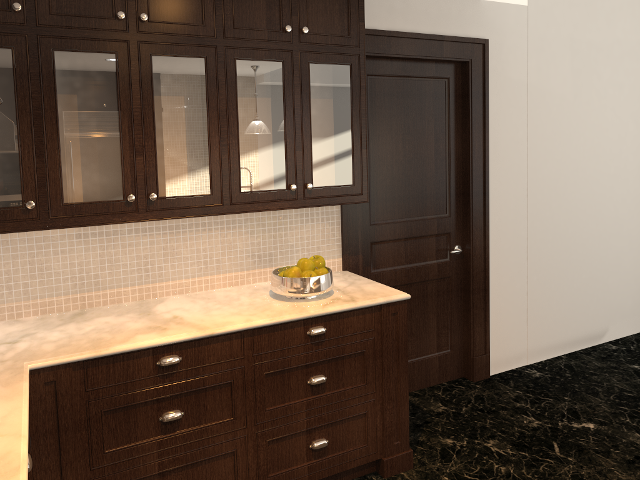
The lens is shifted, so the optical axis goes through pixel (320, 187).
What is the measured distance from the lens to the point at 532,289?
4.04 meters

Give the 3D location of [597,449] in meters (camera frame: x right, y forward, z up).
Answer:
(1.48, 2.94, -1.39)

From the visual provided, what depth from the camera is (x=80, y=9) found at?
229 cm

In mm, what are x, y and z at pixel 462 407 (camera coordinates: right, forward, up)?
(892, 3446, -1370)

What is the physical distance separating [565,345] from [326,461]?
2.49 metres

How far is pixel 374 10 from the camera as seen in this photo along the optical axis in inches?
130

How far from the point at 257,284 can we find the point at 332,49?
1310mm

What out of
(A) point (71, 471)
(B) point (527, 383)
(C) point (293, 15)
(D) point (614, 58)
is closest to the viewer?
(A) point (71, 471)

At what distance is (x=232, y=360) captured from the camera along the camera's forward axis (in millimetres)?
2353

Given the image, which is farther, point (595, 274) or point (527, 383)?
point (595, 274)

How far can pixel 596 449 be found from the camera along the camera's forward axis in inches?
116

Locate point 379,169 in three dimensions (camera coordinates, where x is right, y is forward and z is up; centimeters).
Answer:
(37, 348, 12)

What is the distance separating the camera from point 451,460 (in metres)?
2.87

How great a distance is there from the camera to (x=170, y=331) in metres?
2.27

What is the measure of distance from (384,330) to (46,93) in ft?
6.06

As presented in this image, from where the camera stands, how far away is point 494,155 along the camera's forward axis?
380 centimetres

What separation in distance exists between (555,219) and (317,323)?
2412 millimetres

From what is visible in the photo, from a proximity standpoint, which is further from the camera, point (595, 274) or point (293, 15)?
point (595, 274)

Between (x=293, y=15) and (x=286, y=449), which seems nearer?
(x=286, y=449)

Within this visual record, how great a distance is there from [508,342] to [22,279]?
10.3ft

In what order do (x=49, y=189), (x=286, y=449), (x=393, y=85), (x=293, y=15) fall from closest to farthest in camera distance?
(x=49, y=189) < (x=286, y=449) < (x=293, y=15) < (x=393, y=85)

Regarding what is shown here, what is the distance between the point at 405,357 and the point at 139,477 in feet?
4.32

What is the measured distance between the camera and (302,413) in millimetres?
2521
